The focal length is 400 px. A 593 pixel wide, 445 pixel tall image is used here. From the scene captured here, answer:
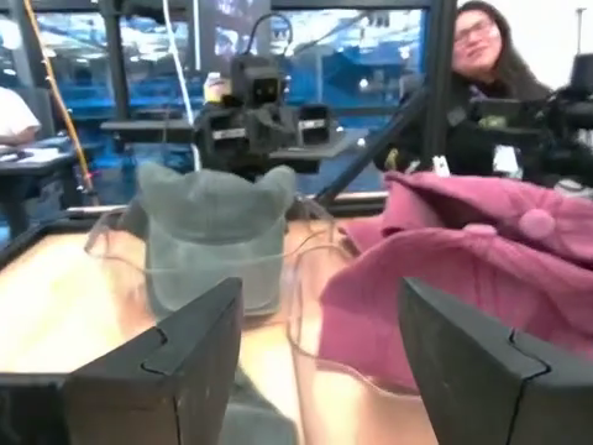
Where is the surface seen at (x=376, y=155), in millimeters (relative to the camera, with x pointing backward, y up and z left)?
(-800, 134, -157)

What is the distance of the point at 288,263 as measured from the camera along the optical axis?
0.45 metres

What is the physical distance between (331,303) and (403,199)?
8.3 centimetres

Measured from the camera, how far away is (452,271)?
0.25 meters

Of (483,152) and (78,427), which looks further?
(483,152)

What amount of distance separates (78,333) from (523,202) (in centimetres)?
44.3

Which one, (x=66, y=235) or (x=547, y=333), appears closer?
(x=547, y=333)

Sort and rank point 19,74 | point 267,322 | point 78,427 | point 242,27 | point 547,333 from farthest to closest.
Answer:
point 19,74 → point 242,27 → point 267,322 → point 547,333 → point 78,427

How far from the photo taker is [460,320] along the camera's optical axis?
7.9 cm

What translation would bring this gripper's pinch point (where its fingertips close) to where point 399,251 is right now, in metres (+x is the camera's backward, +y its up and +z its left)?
(-0.139, 0.002, -0.056)

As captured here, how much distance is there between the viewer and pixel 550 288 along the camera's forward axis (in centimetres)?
22.6

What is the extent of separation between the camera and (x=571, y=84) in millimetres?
743

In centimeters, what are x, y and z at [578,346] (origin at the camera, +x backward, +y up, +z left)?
(-23.1, -7.1, -16.2)

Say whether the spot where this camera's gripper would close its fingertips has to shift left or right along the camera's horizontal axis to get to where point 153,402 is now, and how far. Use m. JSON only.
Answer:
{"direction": "left", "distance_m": 0.025}

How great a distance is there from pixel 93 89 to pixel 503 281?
10.479 ft

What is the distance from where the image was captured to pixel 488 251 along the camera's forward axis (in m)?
0.23

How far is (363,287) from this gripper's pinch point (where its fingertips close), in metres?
0.15

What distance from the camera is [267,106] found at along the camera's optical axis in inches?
22.64

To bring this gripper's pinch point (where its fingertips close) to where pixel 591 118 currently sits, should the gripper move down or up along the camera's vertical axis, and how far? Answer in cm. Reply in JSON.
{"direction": "up", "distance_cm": 20.4}

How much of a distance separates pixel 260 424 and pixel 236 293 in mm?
249

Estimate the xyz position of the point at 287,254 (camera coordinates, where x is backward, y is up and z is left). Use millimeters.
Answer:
(-442, -35, 11)

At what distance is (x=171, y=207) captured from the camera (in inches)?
17.01

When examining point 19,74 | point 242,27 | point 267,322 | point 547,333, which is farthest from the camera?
point 19,74

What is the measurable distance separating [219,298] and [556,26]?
2.79 m

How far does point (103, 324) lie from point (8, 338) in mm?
97

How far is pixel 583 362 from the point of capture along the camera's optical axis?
0.210 feet

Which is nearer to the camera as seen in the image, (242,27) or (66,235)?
(66,235)
